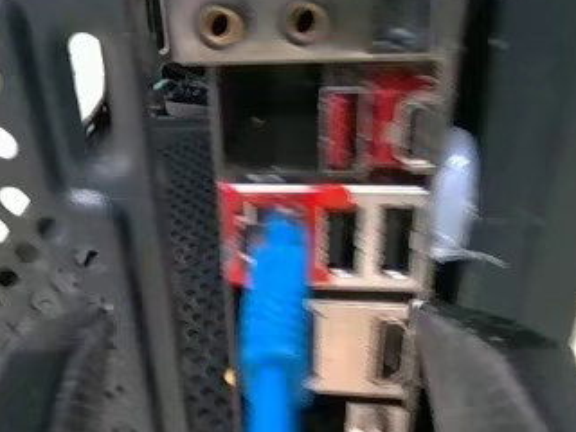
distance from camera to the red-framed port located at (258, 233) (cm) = 12
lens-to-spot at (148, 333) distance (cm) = 13
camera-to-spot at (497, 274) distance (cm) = 12
